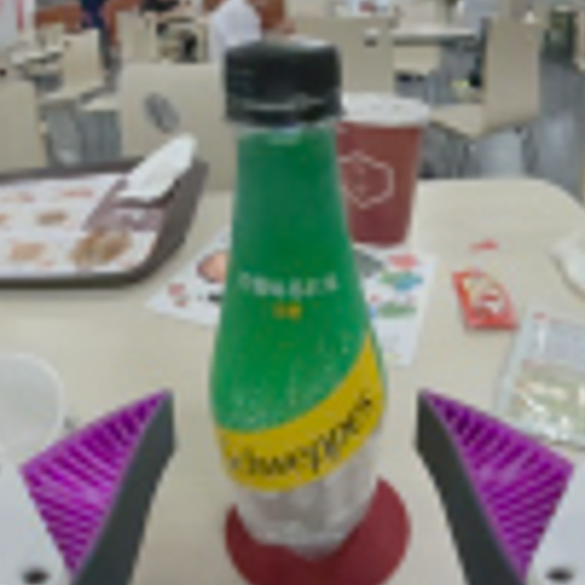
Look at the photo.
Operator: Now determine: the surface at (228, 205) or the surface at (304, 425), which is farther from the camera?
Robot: the surface at (228, 205)
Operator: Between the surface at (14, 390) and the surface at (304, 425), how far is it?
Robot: approx. 17.3 centimetres
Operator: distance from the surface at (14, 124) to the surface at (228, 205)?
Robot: approx. 50.9 centimetres
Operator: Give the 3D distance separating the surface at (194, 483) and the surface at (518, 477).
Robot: approx. 20.0 centimetres
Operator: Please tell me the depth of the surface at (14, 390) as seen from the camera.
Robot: approx. 22.9 centimetres
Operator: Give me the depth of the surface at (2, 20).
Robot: approx. 518.8 centimetres
